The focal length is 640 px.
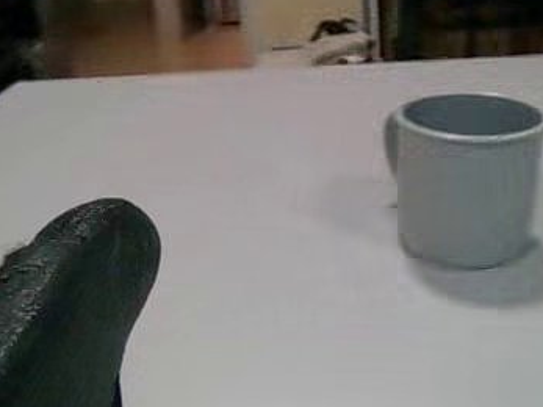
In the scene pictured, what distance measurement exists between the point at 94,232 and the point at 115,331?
0.044 ft

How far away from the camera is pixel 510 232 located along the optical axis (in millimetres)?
345

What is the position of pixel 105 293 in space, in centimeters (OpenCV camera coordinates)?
(-2.1, 1.2, 8.3)

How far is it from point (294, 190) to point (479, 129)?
0.141m

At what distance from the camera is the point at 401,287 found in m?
0.345

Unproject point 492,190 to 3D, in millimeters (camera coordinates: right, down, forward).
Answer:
(115, -7, 327)

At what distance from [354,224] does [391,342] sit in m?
0.116

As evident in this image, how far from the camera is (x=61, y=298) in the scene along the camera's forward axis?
72 mm

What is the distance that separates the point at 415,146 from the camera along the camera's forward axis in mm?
333

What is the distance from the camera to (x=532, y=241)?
0.375 metres

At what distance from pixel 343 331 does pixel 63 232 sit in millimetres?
248

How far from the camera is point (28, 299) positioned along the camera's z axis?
0.229 feet

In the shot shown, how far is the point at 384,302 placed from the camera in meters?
0.334

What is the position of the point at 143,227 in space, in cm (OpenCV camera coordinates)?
(-2.0, 0.4, 10.0)

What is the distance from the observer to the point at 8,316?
0.067 meters

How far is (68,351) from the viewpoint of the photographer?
0.071m

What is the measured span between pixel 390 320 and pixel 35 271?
0.876 feet
